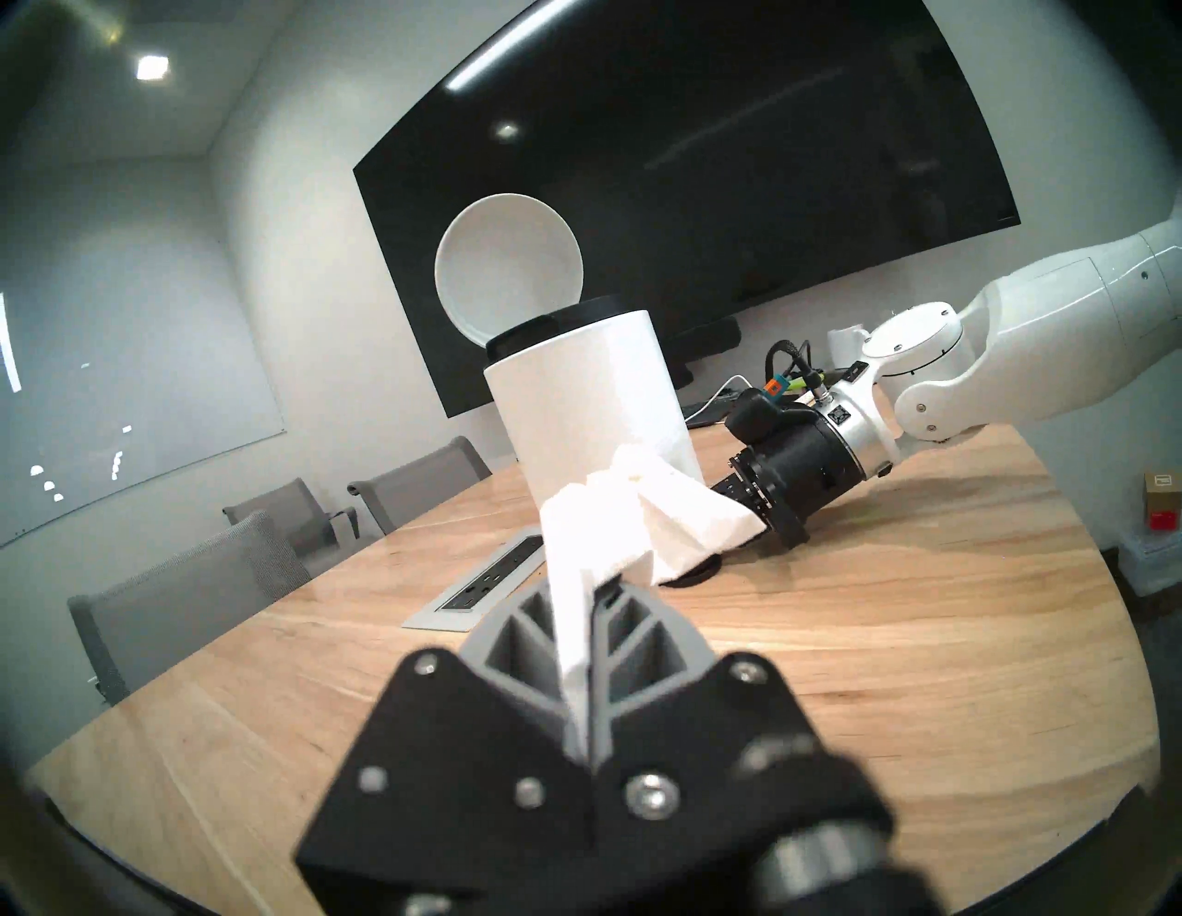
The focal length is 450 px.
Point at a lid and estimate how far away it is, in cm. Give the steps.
Location: (506, 259)
Edges: (438, 293), (571, 230)
Apparent size = sqrt((571 - 438)^2 + (293 - 230)^2) = 147 px
Physical size ≈ 16.8 cm
Distance = focal length * physical size / apparent size = 450 * 16.8 / 147 = 51.4 cm
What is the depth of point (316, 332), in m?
2.027
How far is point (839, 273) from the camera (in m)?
0.888
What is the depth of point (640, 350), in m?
0.381
